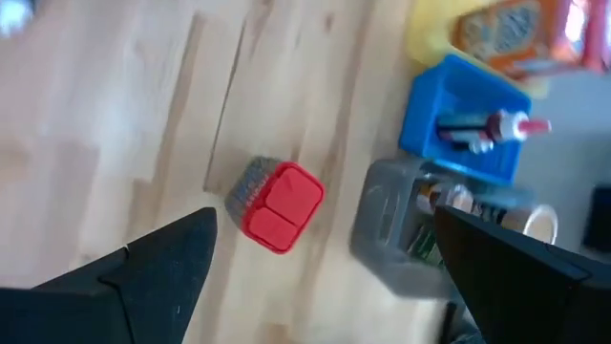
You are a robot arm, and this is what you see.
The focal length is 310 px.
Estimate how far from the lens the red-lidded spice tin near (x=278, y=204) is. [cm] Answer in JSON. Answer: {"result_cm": 23.7}
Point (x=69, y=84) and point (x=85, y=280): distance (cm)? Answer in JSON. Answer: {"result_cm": 24.9}
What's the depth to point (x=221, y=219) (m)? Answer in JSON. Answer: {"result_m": 0.301}
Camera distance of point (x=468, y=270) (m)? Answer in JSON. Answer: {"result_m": 0.090}
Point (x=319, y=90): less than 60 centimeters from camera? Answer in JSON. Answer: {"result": true}
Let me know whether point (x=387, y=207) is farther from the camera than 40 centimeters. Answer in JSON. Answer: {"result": false}
